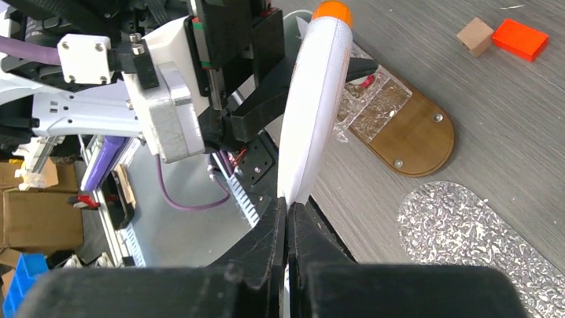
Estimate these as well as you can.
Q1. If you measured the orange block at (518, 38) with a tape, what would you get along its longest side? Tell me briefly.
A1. Tip to tip, the orange block at (518, 38) measures about 5.4cm.

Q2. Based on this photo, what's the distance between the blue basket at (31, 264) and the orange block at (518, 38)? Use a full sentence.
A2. From the blue basket at (31, 264) to the orange block at (518, 38) it is 265.2cm.

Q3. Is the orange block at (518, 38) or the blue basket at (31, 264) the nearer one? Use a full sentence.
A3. Comparing the orange block at (518, 38) and the blue basket at (31, 264), the smaller distance from the camera belongs to the orange block.

